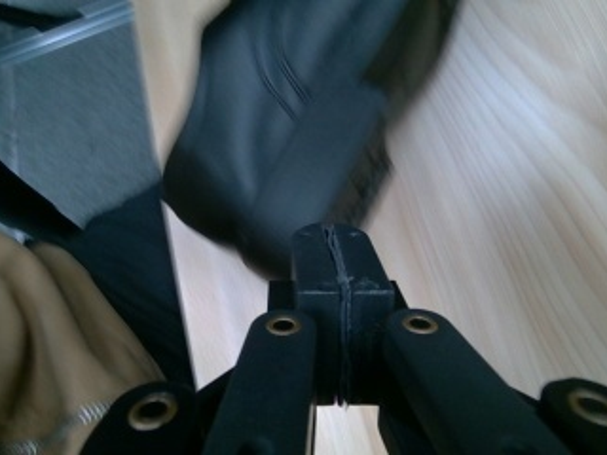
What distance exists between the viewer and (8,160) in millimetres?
1084

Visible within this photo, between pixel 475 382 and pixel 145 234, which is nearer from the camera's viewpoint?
pixel 475 382

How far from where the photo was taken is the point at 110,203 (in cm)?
98.2

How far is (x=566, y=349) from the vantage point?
0.654ft

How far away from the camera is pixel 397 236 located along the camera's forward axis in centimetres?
22.9

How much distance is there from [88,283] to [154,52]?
0.178 m

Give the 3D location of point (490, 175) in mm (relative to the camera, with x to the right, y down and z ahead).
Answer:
(103, -29, 229)

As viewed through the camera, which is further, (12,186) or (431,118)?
(12,186)

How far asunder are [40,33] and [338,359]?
1.489m

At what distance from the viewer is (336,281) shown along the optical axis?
0.081 m

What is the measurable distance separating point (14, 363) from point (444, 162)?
10.95 inches

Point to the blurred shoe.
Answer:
[291,114]

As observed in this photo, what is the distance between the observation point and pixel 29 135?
3.590ft

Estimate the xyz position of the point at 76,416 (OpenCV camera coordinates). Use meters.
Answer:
(-0.127, 0.105, 0.225)

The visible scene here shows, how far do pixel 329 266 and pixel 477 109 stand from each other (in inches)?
7.76

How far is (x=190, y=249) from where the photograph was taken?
250mm

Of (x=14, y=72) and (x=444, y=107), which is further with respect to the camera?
(x=14, y=72)

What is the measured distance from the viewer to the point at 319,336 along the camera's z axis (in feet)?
0.261
